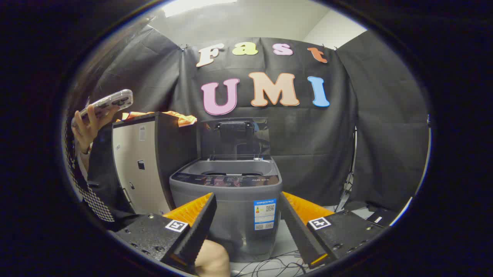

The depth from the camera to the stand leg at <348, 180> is 86.4 centimeters.
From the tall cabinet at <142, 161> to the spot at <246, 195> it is 38.1 centimeters.
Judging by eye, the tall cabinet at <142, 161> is 32.2 centimeters from the camera.
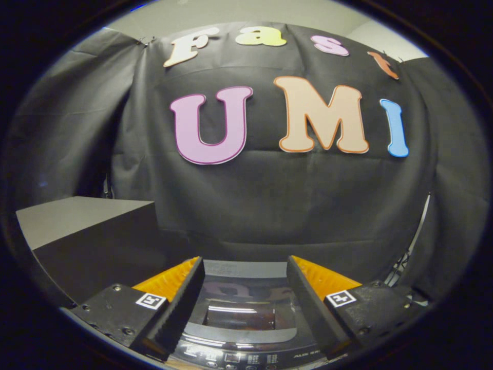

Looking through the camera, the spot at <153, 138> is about 57.5 centimeters away.
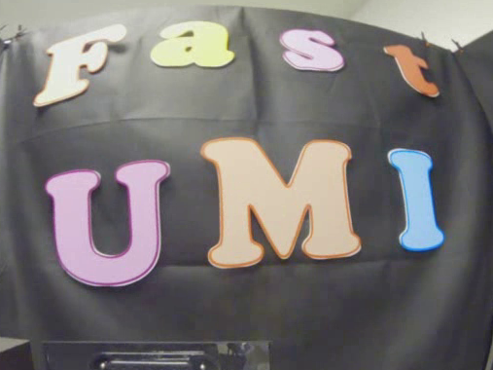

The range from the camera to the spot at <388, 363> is 59.5 centimeters.
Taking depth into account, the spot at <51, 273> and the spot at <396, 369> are 88.1 centimeters apart.
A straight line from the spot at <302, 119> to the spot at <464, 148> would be 53.1 centimeters long.
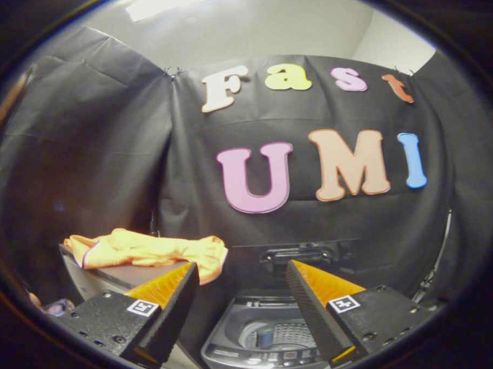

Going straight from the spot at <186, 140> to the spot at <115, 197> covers 45.9 centimeters.
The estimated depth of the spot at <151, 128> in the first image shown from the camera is 31.5 centimeters.
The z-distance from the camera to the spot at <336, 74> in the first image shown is 74.3 centimeters.
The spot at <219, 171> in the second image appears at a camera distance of 55.3 centimeters.
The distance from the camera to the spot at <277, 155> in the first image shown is 84.9 centimeters.
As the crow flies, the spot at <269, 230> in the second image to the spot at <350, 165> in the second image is 38.2 centimeters.
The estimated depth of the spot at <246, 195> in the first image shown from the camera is 28.1 centimeters.
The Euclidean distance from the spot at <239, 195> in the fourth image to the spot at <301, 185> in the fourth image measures 25.3 centimeters.
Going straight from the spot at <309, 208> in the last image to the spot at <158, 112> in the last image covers 92.5 centimeters.
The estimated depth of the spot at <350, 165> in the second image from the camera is 49.2 centimeters.
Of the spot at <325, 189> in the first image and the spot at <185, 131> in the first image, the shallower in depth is the spot at <185, 131> in the first image.
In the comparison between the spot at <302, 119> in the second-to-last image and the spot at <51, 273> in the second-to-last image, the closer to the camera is the spot at <51, 273> in the second-to-last image.
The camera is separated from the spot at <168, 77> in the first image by 79.2 centimeters.
